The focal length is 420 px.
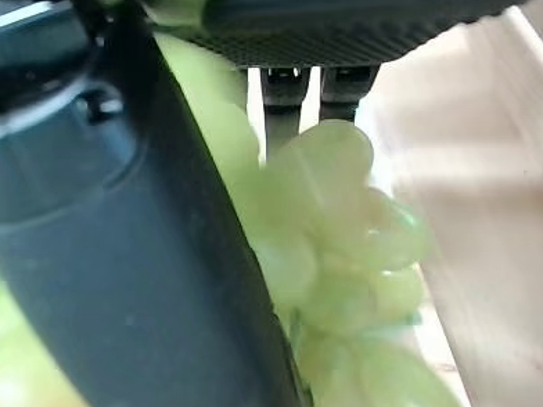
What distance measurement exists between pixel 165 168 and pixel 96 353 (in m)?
0.031

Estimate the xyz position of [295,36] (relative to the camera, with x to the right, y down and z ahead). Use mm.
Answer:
(4, -26, 65)

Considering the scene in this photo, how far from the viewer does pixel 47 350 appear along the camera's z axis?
2.50 inches

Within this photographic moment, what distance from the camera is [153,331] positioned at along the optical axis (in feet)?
0.205

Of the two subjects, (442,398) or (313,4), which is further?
(442,398)

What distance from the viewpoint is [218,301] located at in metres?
0.066

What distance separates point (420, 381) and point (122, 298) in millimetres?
98

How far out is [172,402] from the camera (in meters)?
0.071

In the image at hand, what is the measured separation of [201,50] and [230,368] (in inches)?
2.26

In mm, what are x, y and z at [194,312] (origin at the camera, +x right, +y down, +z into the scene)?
(-12, 16, 63)

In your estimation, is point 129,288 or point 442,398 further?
point 442,398

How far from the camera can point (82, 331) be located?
61mm

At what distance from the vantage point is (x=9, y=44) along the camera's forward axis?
0.047 meters

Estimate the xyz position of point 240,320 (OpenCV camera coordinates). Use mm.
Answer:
(-5, 19, 70)

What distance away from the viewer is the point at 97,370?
0.210ft

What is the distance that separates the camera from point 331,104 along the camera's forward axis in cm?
13.4

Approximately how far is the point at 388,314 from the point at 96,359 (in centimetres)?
8.4

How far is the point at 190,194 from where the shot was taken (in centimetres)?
6.0

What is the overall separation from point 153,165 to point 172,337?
2.8 cm

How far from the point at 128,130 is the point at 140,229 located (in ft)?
0.045
